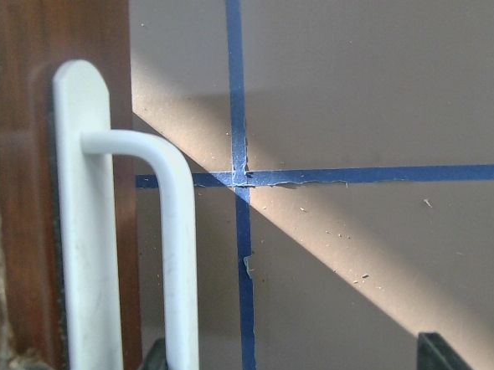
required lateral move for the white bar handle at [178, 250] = left
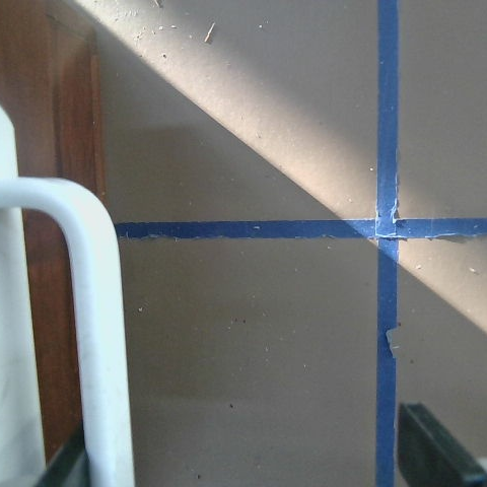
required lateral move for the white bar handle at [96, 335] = left
